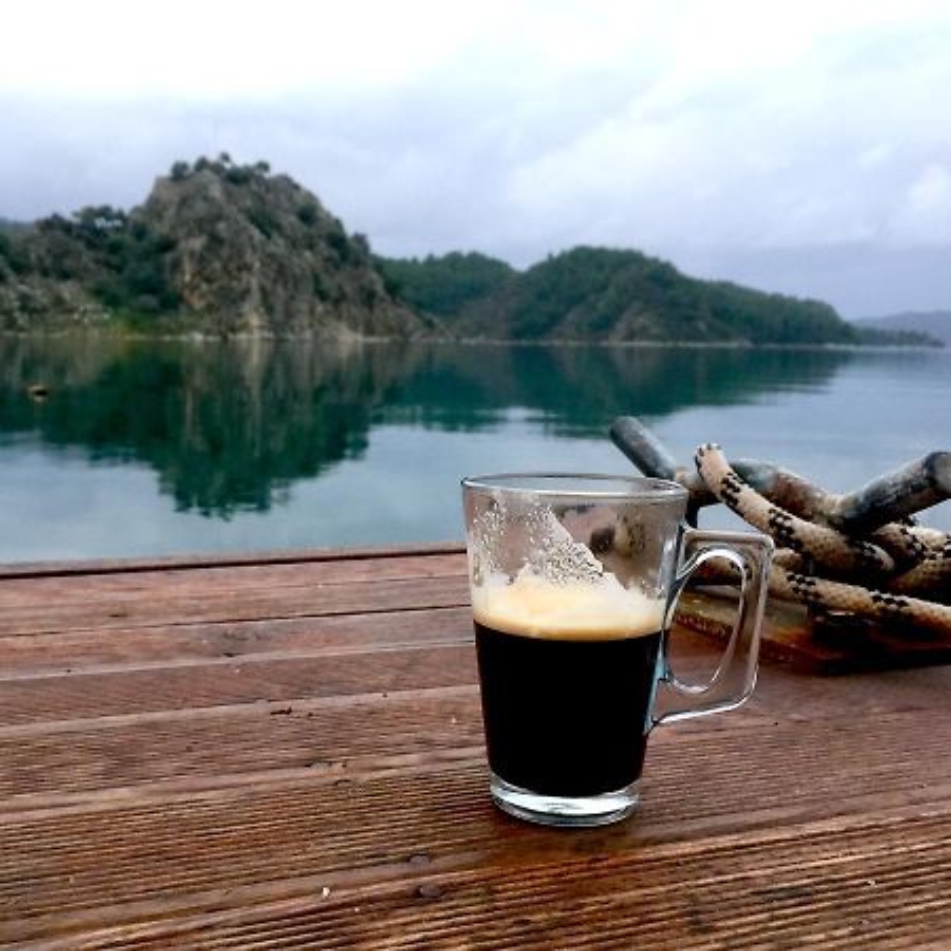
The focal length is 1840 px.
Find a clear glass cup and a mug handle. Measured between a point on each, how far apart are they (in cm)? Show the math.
Clear glass cup: at (590, 635), depth ≈ 57.6 cm
Mug handle: at (742, 632), depth ≈ 60.8 cm
Gap across the image ≈ 5.2 cm
Depth gap = 60.8 - 57.6 = 3.2 cm
Distance = √(gap across the image² + depth gap²) = √(5.2² + 3.2²) = 6.1 cm
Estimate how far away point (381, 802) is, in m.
0.603
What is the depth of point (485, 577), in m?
0.598
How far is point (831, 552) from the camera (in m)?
0.855
